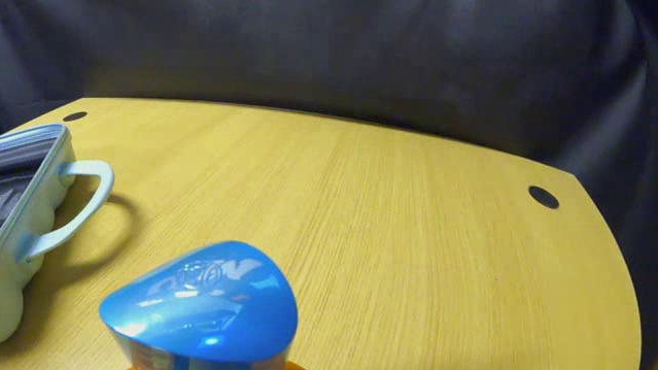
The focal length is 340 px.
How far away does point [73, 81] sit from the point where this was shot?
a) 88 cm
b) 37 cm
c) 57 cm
c) 57 cm
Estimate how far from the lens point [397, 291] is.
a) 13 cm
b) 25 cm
b) 25 cm
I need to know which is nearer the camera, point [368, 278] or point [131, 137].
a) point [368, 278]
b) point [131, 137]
a) point [368, 278]
